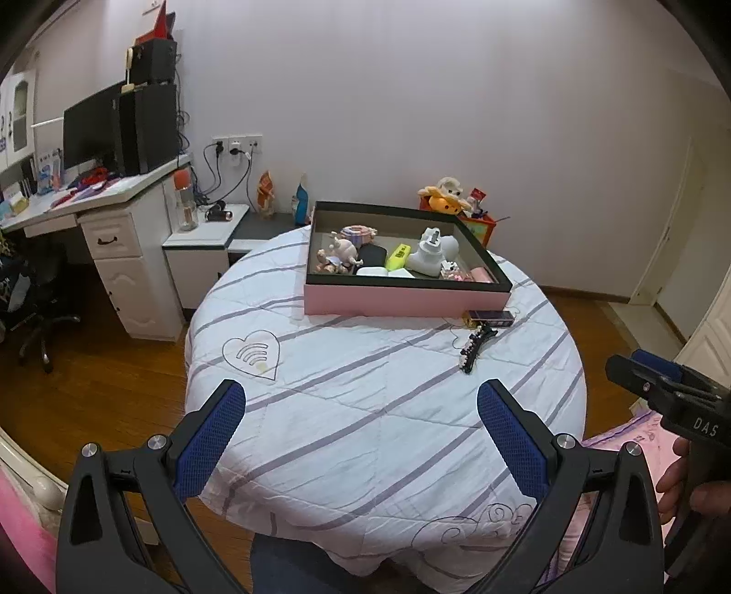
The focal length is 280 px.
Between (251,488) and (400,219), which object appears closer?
(251,488)

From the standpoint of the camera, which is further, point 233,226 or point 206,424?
point 233,226

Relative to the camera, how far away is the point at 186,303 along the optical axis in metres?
1.16

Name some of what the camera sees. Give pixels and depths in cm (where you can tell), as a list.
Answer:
- black hair clip (476, 347): 32.4 cm
- dark purple flat box (491, 319): 36.3 cm
- yellow highlighter (399, 256): 44.5 cm
- pink box (402, 299): 34.7 cm
- white desk (92, 206)
- doll (341, 256): 40.2 cm

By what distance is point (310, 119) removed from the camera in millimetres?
1050

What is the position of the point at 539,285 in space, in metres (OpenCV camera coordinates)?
(1.343, -0.112, 1.771)

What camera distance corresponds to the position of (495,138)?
112.1 centimetres

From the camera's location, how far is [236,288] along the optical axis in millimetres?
363

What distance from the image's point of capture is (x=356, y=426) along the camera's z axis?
23.8cm

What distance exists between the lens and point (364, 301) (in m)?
0.34

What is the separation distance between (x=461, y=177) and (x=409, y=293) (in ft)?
3.93

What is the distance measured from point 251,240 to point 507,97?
1.39 meters

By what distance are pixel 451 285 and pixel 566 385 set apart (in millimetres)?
215

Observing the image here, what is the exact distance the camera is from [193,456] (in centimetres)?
6.3

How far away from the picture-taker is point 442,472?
0.21 metres

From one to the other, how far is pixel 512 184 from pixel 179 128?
5.718ft

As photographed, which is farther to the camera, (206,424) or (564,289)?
(564,289)

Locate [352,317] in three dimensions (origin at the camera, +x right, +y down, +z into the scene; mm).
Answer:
(-8, 21, 351)
